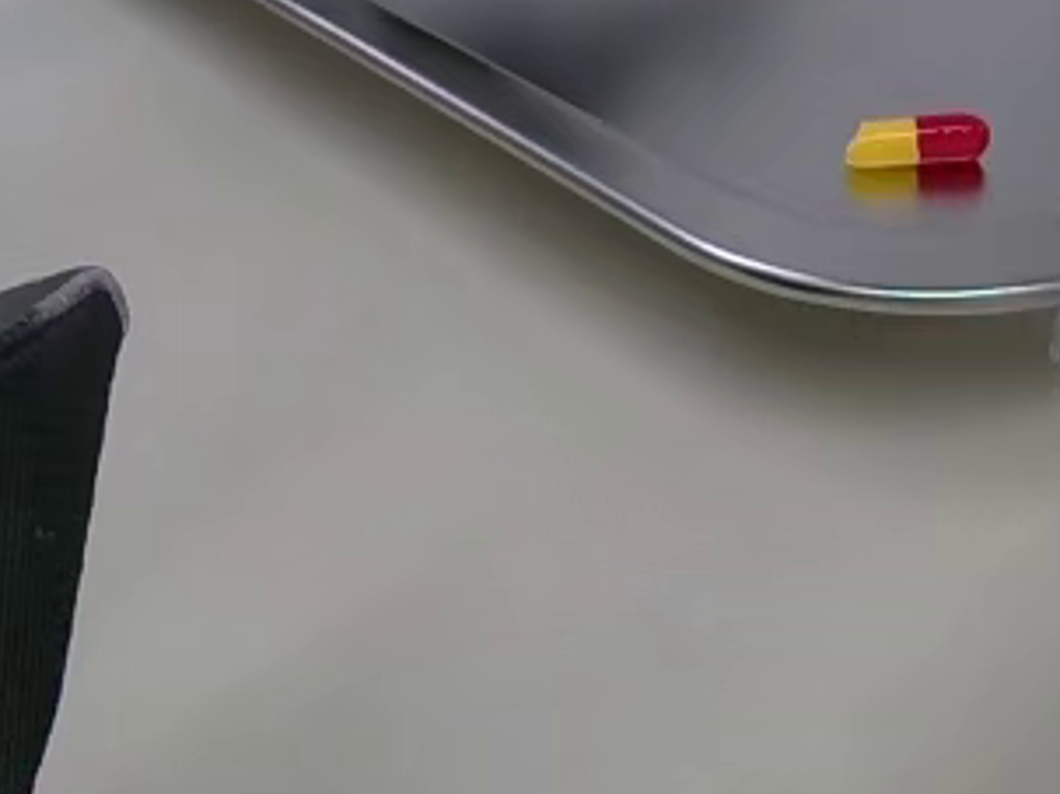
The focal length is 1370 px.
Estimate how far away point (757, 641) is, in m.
0.150
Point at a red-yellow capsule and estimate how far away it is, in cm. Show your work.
Position in the image: (946, 138)
Edge pixels: (847, 145), (986, 136)
Size in pixels = √((986 − 847)² + (145 − 136)²) = 139 px
Real size ≈ 2.1 cm
Distance = focal length × real size / size in pixels = 1370 × 2.1 / 139 = 20.7 cm
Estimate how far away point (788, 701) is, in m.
0.143
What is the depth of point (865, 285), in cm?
16.4
